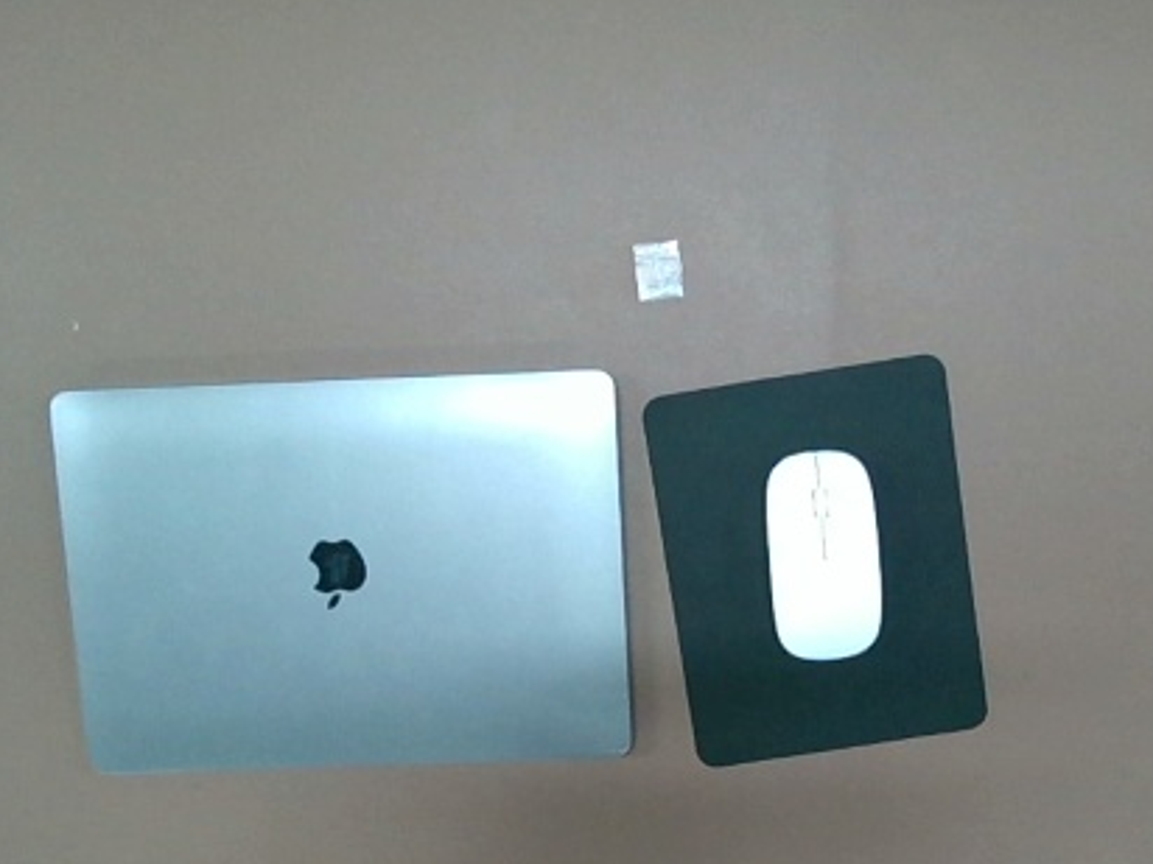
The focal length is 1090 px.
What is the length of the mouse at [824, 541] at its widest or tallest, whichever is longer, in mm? I'd put the mouse at [824, 541] at 115 mm.
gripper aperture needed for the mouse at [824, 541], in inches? It measures about 2.3 in.
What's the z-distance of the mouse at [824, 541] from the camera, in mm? Roughly 592 mm.
